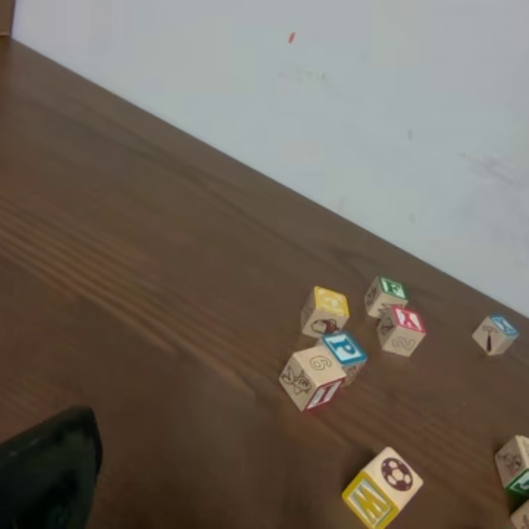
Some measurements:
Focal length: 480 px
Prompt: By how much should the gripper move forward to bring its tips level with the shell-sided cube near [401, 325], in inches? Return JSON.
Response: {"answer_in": 11.0}

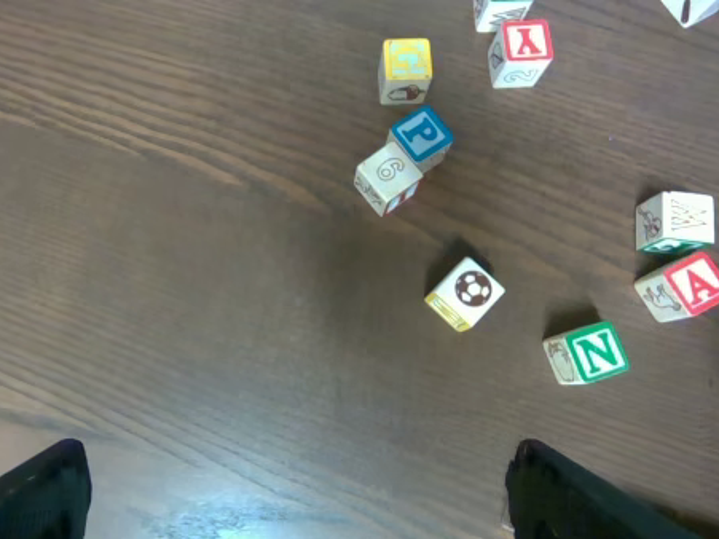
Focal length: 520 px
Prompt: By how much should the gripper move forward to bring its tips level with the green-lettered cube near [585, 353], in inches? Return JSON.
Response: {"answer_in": 6.9}

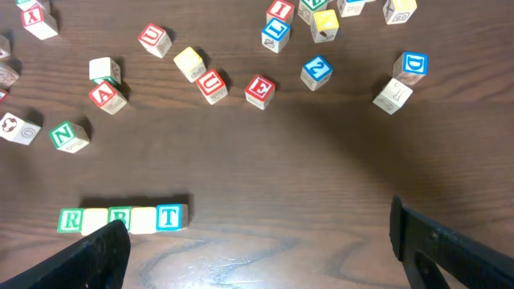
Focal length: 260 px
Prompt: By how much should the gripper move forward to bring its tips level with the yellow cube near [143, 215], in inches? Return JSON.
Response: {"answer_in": 6.8}

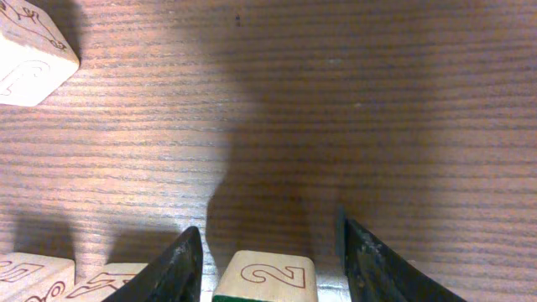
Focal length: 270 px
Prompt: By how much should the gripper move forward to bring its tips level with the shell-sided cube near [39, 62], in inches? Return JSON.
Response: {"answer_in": 1.0}

